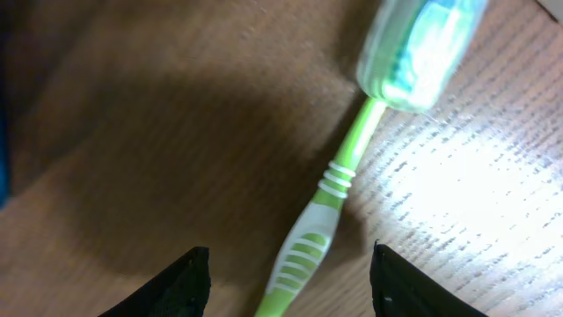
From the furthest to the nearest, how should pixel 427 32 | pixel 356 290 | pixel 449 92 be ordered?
pixel 356 290 > pixel 449 92 > pixel 427 32

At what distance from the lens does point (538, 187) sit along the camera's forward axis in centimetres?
9.4

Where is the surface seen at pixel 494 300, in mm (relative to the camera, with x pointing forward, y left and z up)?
(106, -79, -53)

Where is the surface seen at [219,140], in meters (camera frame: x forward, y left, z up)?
(0.096, 0.022, 0.006)

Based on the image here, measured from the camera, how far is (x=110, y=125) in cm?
9.7

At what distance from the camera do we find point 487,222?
0.321ft

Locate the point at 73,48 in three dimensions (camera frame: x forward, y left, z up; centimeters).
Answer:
(9.1, 6.8, 3.6)

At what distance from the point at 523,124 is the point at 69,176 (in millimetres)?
155

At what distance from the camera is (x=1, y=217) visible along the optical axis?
0.11 m

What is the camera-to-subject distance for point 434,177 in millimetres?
95

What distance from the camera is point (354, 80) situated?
0.292 feet

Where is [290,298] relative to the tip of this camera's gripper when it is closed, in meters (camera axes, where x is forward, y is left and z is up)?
(0.001, -0.003, -0.013)

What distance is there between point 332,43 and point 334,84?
0.039 ft

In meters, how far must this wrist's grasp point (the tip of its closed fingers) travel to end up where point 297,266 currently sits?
0.006

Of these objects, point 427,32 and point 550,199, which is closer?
point 427,32

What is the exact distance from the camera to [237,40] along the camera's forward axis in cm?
8.8

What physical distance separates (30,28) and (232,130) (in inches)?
2.81

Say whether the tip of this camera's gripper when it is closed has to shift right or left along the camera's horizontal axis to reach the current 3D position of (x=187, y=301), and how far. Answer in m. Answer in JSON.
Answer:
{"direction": "left", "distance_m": 0.028}

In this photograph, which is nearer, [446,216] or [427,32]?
[427,32]

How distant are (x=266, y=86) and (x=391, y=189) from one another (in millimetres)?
54

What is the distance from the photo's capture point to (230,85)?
9.1 centimetres

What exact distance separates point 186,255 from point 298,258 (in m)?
0.04

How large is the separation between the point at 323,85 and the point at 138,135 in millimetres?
64

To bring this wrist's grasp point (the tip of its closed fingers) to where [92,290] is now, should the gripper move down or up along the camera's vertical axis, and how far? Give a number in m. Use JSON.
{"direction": "down", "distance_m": 0.020}

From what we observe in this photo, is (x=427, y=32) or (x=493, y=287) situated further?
(x=493, y=287)

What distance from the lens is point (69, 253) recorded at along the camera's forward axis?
0.367ft

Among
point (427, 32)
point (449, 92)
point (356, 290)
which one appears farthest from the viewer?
point (356, 290)
